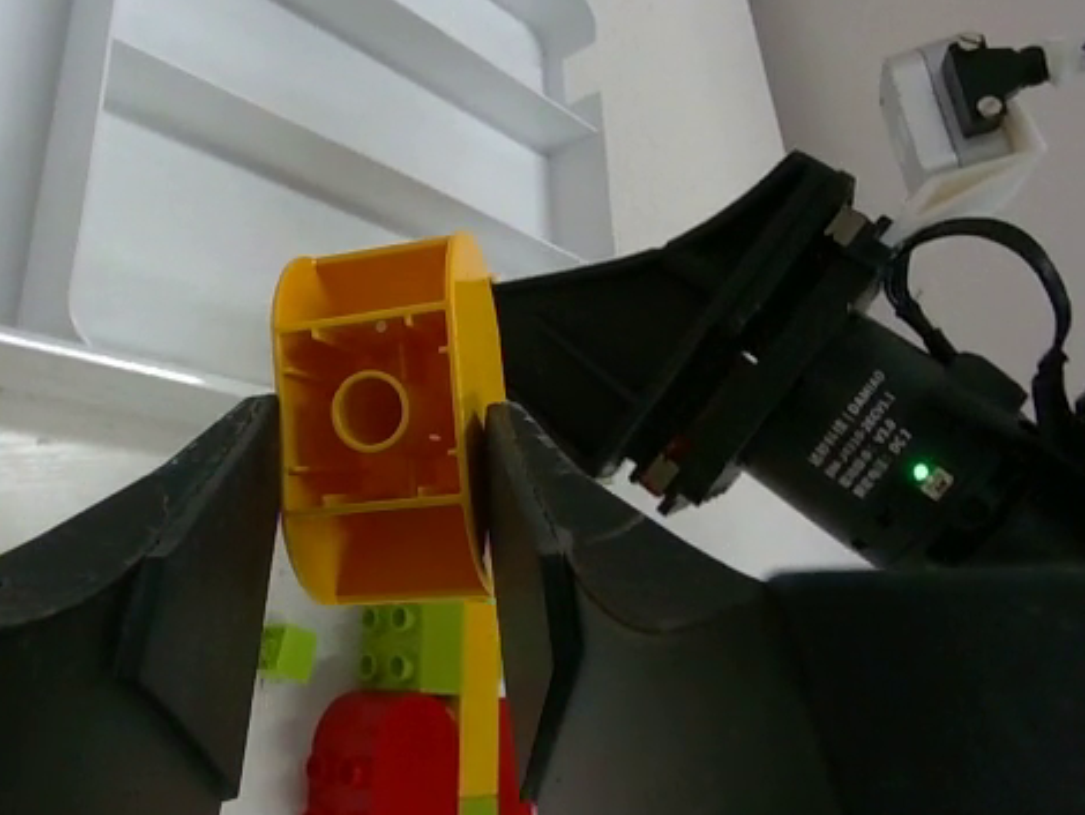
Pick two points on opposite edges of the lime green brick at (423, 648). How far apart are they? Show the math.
True size ≈ 3.4 cm
Opposite edges: (363, 648), (460, 648)
Apparent size = 460 − 363 = 97 px
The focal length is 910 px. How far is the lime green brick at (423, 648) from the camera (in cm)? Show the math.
Distance = focal length × true size ÷ apparent size = 910 × 3.4 ÷ 97 = 31.9 cm
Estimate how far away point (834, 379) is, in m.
0.23
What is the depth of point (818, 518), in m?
0.24
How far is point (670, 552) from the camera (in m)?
0.09
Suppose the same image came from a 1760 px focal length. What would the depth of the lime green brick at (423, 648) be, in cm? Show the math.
Distance = focal length × true size ÷ apparent size = 1760 × 3.4 ÷ 97 = 61.7 cm
